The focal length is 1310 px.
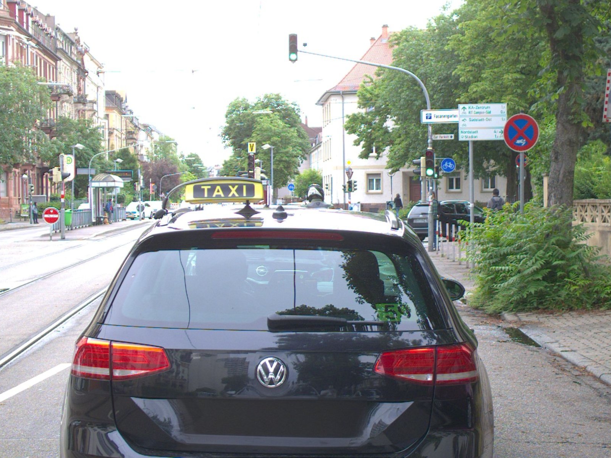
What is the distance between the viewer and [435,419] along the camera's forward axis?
187 inches

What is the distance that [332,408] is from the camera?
15.3ft

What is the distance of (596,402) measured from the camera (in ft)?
34.3

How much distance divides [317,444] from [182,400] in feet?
1.66

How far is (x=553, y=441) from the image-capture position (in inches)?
338

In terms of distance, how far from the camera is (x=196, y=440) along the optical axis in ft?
14.8

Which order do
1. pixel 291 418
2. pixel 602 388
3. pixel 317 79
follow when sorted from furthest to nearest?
pixel 317 79 > pixel 602 388 > pixel 291 418

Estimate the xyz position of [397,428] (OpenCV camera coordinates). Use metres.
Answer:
(0.33, 0.71, 4.67)

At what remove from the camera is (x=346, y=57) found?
3924 centimetres

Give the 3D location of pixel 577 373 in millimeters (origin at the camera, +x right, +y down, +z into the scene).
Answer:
(2533, 1341, 12201)

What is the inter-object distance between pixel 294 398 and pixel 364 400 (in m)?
0.25

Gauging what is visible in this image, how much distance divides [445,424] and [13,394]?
6.10m

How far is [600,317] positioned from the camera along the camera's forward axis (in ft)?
56.6

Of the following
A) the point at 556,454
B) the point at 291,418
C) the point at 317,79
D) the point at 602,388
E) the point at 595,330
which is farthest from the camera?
the point at 317,79

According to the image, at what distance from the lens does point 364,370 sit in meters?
4.73

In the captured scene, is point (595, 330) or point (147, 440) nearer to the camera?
point (147, 440)

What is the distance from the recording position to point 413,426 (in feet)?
15.5

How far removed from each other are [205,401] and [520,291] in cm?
1392

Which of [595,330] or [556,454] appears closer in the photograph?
[556,454]

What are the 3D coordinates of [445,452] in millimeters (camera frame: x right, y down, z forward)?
(503, 801, 4717)

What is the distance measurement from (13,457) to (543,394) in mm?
4862

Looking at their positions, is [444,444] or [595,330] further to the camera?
[595,330]

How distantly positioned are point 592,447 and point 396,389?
4.16 meters
